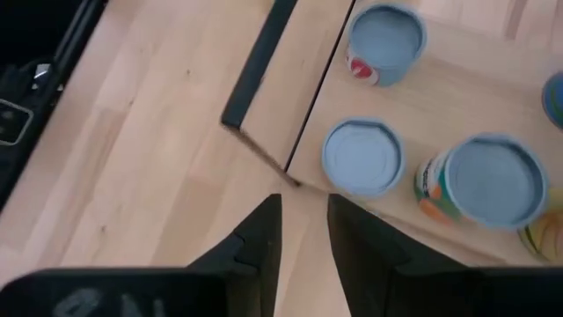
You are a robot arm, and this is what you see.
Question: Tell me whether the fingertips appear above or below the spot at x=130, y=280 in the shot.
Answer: above

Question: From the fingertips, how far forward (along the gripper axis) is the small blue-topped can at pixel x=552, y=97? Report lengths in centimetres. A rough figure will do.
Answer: 15 cm

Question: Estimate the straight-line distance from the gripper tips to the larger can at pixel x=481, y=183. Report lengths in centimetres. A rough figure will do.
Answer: 14 cm

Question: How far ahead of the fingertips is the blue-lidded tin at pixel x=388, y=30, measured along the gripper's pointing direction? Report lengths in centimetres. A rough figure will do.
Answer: 17 cm

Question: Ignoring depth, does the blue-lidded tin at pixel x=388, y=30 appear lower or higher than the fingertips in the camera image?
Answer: higher

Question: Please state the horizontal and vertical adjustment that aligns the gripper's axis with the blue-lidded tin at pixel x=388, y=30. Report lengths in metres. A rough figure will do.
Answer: right: 0.08 m, up: 0.07 m

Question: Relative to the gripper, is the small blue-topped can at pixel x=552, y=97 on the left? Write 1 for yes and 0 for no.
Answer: 0

